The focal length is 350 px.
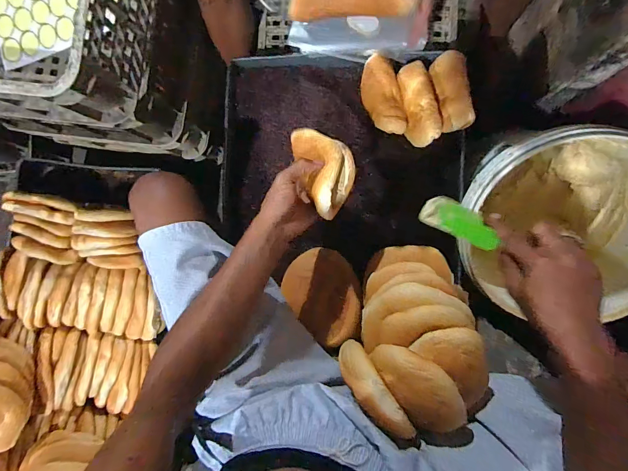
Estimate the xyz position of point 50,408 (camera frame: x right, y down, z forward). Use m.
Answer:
(-0.547, 0.359, 0.735)

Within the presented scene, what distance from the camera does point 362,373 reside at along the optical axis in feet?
1.499

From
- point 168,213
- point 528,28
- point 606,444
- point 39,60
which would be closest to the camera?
point 606,444

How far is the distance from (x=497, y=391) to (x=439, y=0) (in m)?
0.736

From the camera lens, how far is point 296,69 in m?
0.700

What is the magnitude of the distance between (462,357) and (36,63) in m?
0.800

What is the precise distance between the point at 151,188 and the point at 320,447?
1.381 ft

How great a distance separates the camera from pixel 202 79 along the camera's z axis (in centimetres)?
80.0

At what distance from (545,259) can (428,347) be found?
166mm

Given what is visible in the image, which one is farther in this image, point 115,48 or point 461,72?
point 461,72

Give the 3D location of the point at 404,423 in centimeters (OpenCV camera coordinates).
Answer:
(11.1, 23.2, 43.7)

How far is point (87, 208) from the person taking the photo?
76.9 cm

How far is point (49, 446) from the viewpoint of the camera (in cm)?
70.3

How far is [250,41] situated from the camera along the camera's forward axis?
0.730 meters

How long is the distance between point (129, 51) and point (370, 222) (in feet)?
1.640

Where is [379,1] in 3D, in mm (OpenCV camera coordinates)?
(80, -284, 429)

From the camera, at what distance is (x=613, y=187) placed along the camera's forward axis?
674 mm

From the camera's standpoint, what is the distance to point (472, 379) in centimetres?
43.5

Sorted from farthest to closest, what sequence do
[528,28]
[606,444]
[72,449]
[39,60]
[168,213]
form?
[528,28]
[72,449]
[39,60]
[168,213]
[606,444]

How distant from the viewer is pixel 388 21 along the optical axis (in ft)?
2.107

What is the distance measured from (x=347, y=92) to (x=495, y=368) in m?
0.751

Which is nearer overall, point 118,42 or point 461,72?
point 118,42

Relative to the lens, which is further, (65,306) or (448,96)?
(65,306)
